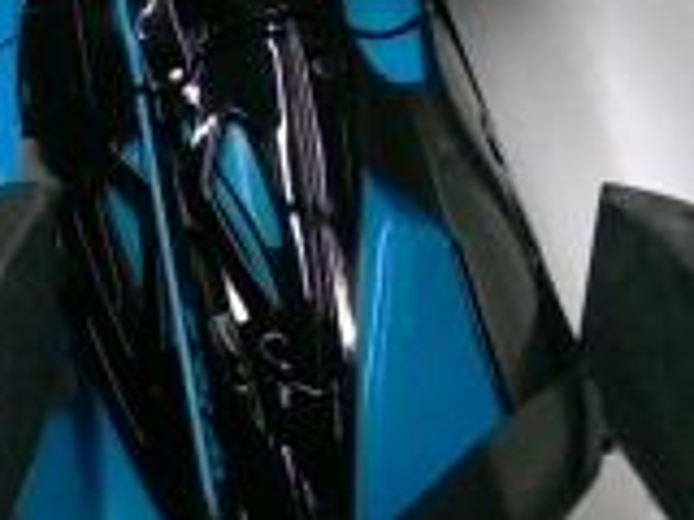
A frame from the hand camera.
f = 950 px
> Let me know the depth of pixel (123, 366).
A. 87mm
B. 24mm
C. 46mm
A
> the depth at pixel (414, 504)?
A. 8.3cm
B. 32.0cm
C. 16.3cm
A
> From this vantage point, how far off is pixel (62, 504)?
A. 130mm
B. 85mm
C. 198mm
B
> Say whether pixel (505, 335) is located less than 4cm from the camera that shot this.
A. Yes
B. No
B
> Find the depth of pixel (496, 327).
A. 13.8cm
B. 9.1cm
B
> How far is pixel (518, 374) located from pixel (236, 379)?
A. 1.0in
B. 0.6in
A
